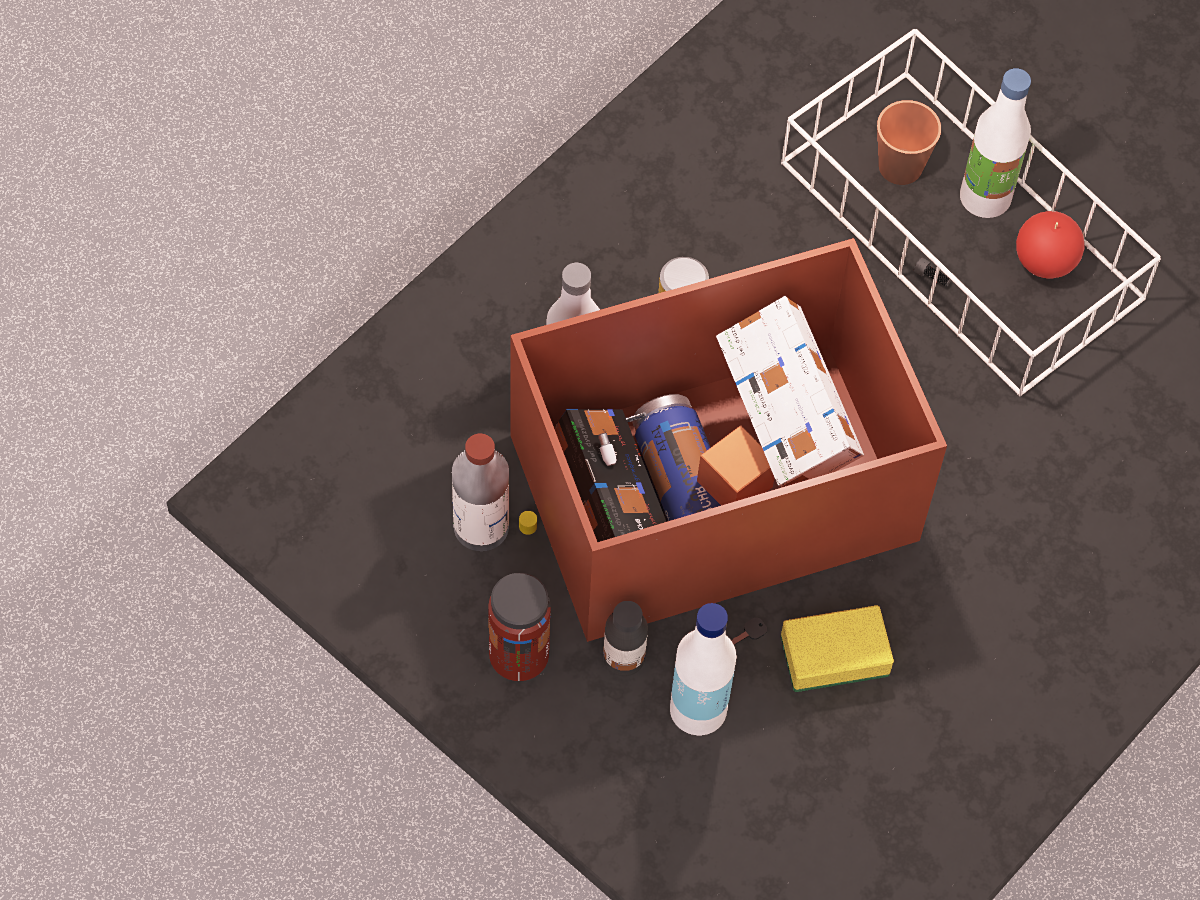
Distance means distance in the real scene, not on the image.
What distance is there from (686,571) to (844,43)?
0.779m

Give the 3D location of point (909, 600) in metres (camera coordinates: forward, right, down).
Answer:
(3.091, 0.331, 0.161)

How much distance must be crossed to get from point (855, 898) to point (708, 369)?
61.1cm

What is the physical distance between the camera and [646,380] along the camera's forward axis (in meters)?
3.147

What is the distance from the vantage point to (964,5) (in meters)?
3.459

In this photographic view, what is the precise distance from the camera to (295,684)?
3.987 m

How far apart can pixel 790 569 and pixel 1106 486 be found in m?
0.373

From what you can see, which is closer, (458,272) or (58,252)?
(458,272)

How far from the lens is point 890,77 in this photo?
3.407m

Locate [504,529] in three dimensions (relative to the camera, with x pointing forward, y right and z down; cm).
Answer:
(308.8, -10.2, 8.5)

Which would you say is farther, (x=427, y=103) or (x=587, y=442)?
(x=427, y=103)

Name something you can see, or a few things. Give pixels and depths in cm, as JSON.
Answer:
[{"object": "jar", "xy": [674, 454], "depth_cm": 308.2}, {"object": "key", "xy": [752, 630], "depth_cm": 306.5}]

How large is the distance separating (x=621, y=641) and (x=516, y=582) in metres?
0.130

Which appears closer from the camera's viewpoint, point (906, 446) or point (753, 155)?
point (906, 446)

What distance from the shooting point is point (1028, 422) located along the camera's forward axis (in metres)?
3.196

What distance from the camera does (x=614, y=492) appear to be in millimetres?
3034

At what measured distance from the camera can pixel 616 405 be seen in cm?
317.5

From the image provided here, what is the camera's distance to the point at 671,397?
3.118 metres
